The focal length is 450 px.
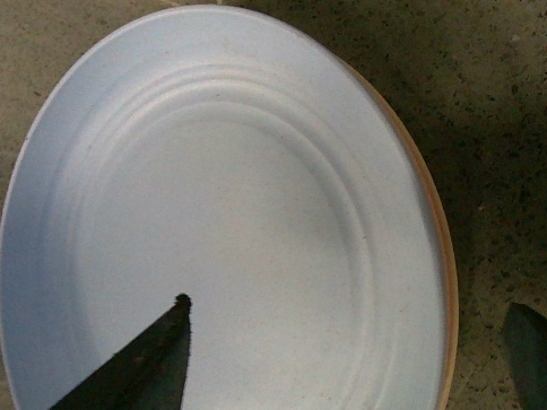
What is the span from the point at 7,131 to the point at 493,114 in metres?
0.321

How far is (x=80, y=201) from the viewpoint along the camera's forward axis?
0.773 ft

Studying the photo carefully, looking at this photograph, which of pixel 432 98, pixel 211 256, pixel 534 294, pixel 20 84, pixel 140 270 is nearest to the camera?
pixel 534 294

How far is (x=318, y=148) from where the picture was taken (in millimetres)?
169

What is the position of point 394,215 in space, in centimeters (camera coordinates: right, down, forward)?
(4.0, 0.3, 14.7)

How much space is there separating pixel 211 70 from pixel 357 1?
0.067m

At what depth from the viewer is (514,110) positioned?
0.150 metres

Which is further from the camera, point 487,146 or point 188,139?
point 188,139

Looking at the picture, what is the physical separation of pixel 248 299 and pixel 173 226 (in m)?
0.050

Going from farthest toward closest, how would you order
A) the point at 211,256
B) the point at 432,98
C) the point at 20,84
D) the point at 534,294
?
the point at 20,84
the point at 211,256
the point at 432,98
the point at 534,294

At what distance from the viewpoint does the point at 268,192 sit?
180 millimetres

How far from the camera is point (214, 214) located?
0.635 feet

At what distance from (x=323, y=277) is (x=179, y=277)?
70 millimetres

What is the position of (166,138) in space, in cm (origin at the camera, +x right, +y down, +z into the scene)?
(-4.8, -3.0, 20.9)

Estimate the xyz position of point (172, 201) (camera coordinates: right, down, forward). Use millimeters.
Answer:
(-45, -1, 207)

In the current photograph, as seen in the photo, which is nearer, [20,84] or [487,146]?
[487,146]

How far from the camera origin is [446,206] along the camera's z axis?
0.160 m

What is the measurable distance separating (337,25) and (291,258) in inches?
3.91

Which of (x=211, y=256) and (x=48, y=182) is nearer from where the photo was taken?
(x=211, y=256)

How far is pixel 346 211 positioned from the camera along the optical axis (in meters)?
0.164

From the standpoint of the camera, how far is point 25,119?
1.051ft

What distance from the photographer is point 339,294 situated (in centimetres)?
16.4

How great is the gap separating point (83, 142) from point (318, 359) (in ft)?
0.504
